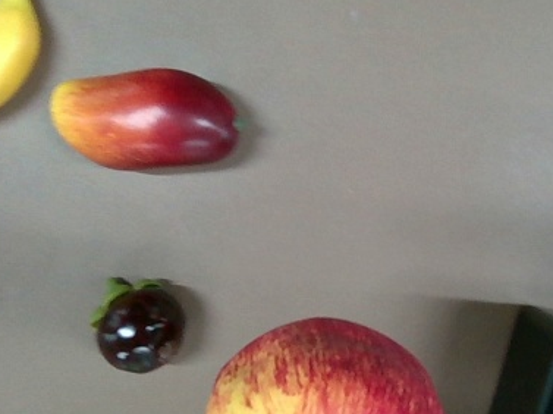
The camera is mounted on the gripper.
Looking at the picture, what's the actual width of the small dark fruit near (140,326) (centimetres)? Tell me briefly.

For the small dark fruit near (140,326), the width is 6.0cm.

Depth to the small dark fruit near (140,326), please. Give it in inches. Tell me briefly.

The distance from the camera to the small dark fruit near (140,326) is 15.0in.

